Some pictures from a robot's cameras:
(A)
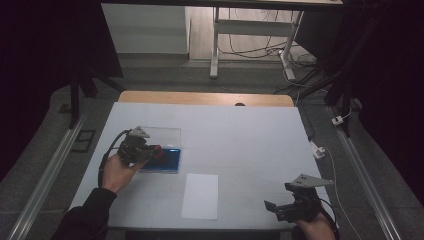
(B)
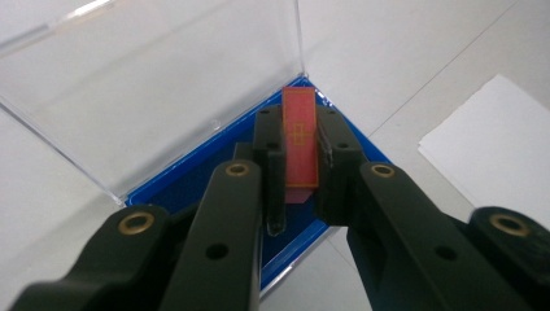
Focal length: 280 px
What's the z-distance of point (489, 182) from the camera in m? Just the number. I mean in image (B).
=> 0.186
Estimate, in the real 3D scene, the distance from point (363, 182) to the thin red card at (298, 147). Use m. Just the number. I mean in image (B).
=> 0.031
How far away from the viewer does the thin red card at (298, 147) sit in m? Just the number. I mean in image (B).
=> 0.101
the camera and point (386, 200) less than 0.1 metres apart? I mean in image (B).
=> Yes.
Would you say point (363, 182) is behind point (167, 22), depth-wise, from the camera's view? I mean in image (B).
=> No.
